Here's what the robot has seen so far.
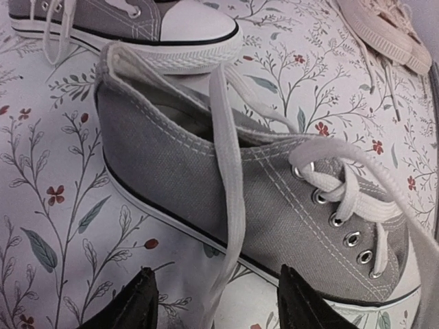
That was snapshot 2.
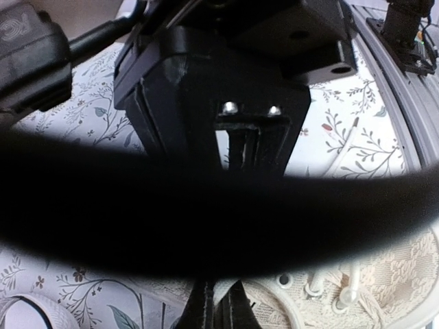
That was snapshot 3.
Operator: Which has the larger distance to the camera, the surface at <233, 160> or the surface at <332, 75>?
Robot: The surface at <233, 160>
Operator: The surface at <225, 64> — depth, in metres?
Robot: Approximately 0.060 m
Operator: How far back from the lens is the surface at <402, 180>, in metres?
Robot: Approximately 0.161 m
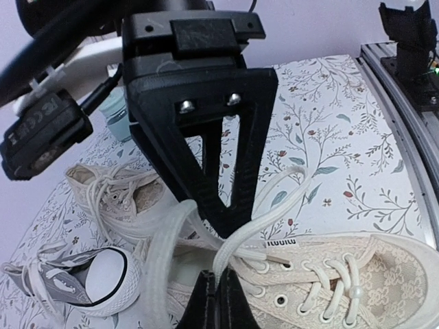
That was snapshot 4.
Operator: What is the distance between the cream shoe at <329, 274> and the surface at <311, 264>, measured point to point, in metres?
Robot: Approximately 0.015 m
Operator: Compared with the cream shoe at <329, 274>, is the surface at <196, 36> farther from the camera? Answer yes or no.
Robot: No
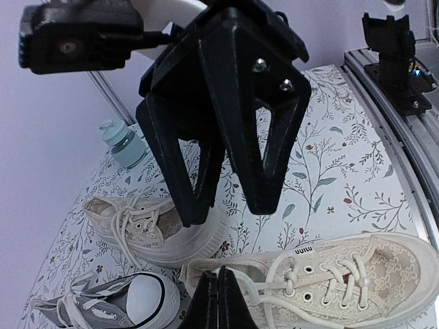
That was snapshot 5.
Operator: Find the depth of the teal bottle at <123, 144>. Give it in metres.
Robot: Approximately 0.510 m
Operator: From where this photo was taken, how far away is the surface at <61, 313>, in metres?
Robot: Approximately 0.228 m
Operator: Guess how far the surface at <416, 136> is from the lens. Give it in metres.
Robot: Approximately 0.264 m
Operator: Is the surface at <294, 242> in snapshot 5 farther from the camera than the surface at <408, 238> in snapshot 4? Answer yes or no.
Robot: Yes
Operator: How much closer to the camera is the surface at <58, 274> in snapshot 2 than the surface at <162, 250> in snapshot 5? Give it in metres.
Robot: 0.167 m
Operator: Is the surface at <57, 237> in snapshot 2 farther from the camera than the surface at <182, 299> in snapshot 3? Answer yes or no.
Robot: No
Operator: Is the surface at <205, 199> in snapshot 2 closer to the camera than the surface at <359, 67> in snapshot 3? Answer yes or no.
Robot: Yes
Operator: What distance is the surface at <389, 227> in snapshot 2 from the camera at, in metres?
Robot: Approximately 0.110 m
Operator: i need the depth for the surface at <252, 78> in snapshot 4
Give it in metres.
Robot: Approximately 0.097 m
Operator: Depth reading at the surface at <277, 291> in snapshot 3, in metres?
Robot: Approximately 0.091 m
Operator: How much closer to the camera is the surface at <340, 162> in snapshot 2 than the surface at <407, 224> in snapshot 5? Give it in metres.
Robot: 0.109 m
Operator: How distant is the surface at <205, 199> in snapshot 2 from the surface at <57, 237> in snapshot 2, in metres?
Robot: Approximately 0.097 m
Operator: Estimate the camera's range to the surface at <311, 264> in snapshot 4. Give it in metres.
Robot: Approximately 0.135 m
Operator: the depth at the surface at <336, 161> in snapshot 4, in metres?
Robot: Approximately 0.259 m
